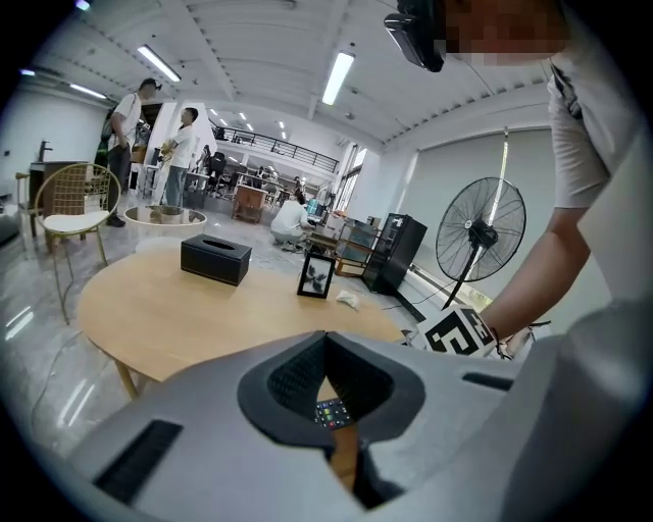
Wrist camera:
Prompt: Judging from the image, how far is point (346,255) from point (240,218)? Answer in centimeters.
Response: 257.3 centimeters

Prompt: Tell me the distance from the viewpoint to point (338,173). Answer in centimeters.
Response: 481.2 centimeters

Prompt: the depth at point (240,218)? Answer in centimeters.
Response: 324.7 centimeters

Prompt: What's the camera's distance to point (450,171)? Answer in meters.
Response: 1.690 meters

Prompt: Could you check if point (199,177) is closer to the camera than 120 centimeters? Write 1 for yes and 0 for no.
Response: 0

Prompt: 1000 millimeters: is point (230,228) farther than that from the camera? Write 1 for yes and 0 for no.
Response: 1

